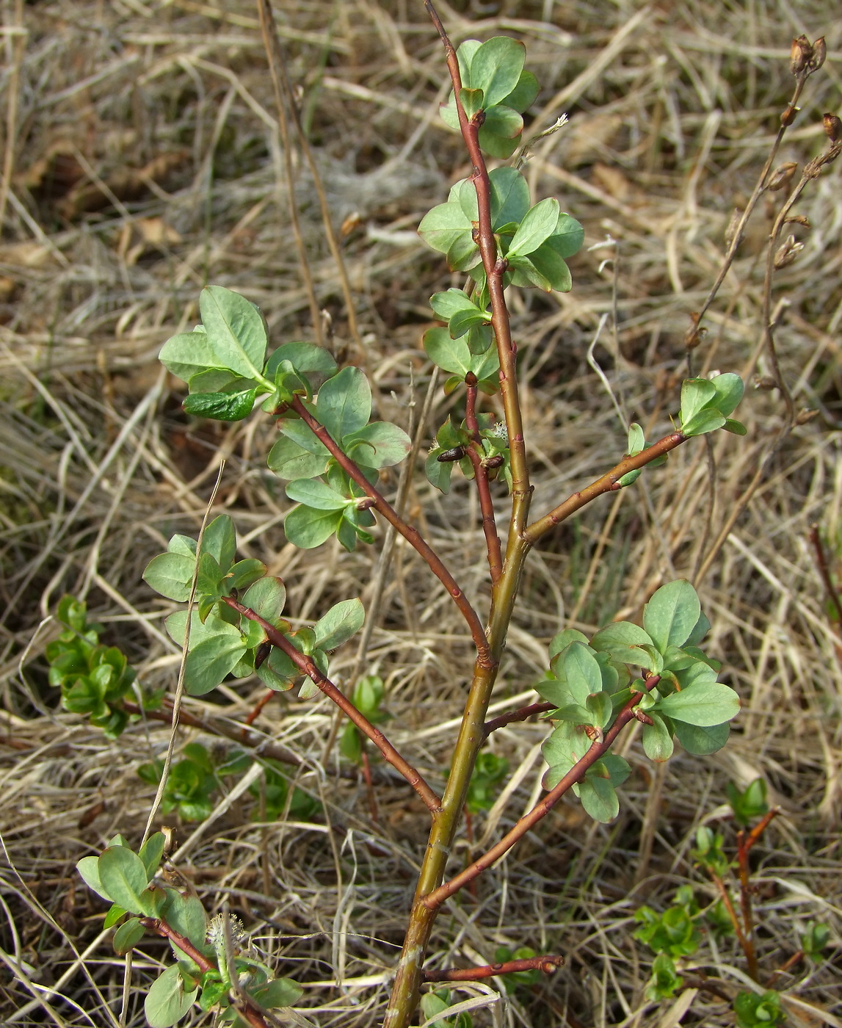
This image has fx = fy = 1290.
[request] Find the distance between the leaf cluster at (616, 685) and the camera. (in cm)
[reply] 34.0 cm
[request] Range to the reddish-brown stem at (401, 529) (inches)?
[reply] 13.6 in
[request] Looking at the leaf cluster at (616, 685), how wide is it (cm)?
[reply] 5.0 cm
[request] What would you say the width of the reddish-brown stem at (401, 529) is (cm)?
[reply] 0.3 cm
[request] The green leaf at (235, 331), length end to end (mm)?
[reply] 28 mm
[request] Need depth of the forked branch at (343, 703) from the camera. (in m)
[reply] 0.355 m
